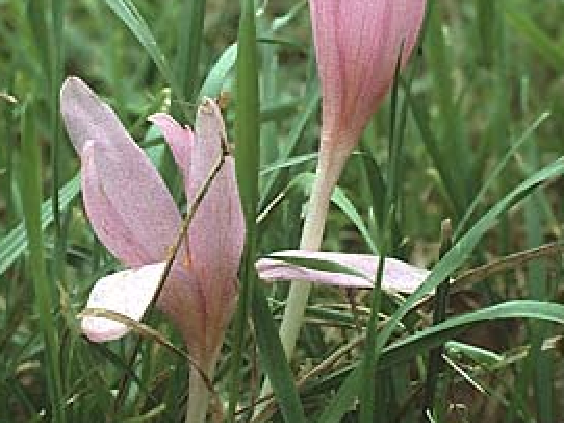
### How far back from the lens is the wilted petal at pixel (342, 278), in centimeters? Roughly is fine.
approximately 48 cm

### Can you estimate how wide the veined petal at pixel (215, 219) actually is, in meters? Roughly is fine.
approximately 0.01 m

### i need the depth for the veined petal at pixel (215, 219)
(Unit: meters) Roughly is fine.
approximately 0.48 m

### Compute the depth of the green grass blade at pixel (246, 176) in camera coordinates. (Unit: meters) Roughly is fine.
approximately 0.47 m

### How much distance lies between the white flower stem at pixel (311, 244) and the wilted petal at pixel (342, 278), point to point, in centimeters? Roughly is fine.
approximately 2 cm

